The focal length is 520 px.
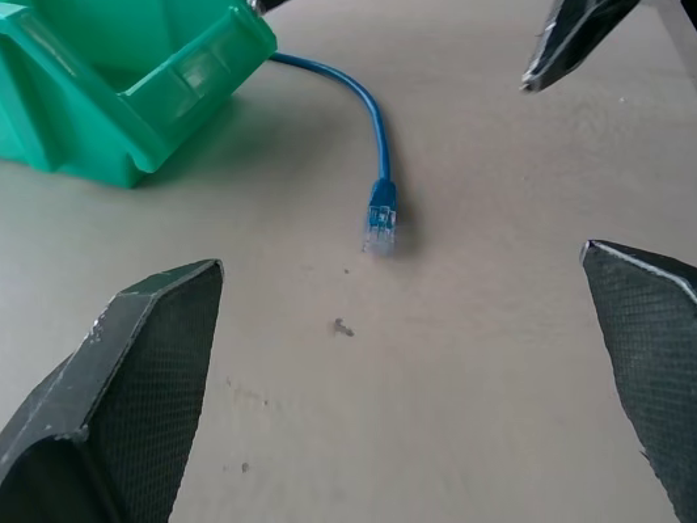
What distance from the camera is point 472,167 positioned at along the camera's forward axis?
0.794 feet

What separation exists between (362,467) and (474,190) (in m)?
0.135

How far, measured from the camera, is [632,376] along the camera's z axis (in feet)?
0.271

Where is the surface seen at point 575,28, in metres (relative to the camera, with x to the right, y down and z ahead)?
(0.048, -0.049, 0.105)

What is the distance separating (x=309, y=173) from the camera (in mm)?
238

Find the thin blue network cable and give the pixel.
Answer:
(384, 190)

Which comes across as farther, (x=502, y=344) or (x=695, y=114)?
(x=695, y=114)

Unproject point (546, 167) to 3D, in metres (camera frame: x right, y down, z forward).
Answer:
(0.095, -0.045, 0.242)

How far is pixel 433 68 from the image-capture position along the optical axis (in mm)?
314

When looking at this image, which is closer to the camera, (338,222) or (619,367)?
(619,367)

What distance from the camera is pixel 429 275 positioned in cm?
19.2

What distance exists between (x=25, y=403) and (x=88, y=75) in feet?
0.535

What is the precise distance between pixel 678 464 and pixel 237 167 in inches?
8.26

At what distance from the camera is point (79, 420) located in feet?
0.189

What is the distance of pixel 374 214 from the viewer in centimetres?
20.9

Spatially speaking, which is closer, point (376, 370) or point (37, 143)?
point (376, 370)

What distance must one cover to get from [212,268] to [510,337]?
111 mm

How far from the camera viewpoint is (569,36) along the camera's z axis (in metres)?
0.106
